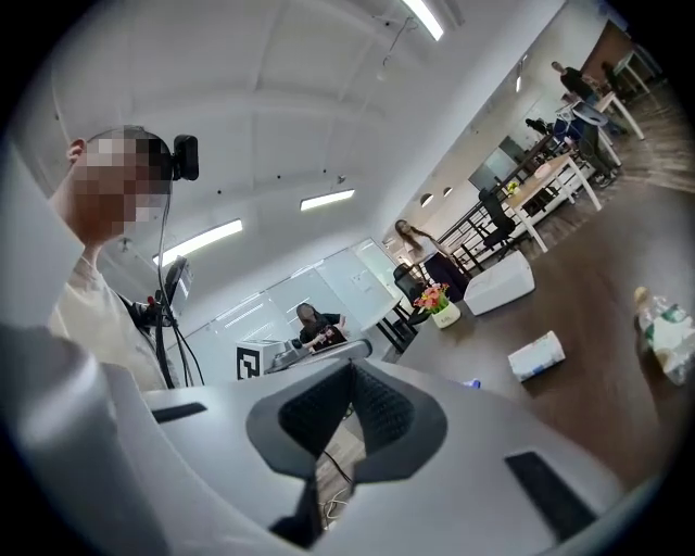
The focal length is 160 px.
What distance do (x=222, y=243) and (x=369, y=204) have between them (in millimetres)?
3689

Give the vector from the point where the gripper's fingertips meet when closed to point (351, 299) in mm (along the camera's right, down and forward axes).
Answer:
(-13, 378, 3268)

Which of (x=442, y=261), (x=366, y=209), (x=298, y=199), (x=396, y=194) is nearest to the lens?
(x=442, y=261)

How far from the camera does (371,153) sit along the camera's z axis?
131.52 inches

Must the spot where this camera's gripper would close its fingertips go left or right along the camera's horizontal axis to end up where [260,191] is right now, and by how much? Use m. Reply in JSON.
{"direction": "left", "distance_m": 1.608}

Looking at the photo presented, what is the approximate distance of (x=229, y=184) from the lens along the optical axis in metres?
2.019

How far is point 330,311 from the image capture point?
10.128ft

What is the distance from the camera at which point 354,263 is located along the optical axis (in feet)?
12.688

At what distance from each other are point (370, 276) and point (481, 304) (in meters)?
3.336

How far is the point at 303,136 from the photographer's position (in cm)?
220.1

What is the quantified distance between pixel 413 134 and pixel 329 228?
292.5 centimetres

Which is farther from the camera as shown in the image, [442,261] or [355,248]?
[355,248]

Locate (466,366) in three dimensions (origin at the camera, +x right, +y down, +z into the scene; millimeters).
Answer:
(344, 266, 401)

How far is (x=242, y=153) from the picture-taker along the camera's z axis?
1.812 meters

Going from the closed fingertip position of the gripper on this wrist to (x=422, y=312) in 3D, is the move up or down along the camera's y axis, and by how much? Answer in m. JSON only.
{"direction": "down", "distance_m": 0.413}

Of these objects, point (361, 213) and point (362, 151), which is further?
point (361, 213)

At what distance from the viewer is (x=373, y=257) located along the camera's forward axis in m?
4.195

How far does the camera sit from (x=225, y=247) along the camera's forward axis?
2.572 m

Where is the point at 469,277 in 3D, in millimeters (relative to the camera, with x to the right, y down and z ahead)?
(2153, -18, 2640)

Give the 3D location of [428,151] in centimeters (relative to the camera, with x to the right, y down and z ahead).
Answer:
(154.7, -258.5, 266.8)

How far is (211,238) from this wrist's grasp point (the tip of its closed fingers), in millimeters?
2421

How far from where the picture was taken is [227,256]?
2.704 m

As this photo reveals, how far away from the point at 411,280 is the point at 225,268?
3.332 metres

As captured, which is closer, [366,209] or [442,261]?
[442,261]

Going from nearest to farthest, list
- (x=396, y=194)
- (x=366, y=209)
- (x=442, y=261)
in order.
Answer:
(x=442, y=261), (x=396, y=194), (x=366, y=209)

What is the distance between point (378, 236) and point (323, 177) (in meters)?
2.229

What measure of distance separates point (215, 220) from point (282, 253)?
4.701 feet
